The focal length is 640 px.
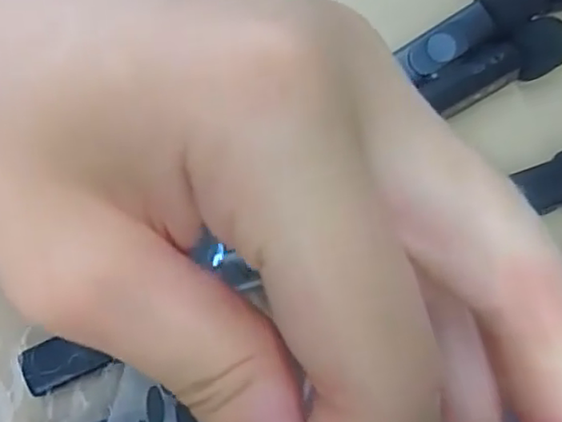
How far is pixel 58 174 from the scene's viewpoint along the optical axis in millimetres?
75

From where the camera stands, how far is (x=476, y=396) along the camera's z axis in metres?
0.105

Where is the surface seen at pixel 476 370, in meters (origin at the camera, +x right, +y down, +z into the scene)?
(0.032, 0.026, 0.104)

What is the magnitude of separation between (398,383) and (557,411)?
0.032 meters

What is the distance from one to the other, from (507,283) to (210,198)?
0.041 meters

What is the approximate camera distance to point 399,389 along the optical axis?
7.2 centimetres

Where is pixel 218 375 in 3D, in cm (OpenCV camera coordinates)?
(-0.9, 2.3, 8.7)

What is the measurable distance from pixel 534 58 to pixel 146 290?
0.192m

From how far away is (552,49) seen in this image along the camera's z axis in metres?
0.227

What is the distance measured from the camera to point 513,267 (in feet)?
0.275

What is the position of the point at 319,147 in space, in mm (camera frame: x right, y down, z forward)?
(4, -7, 69)

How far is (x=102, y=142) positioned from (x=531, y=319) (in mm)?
60

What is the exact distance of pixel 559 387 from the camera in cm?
8.8

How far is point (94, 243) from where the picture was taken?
0.078m

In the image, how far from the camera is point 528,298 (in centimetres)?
8.5

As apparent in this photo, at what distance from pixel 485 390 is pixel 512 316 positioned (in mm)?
24

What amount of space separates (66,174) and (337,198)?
1.26 inches

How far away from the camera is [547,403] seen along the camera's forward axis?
9.0 cm
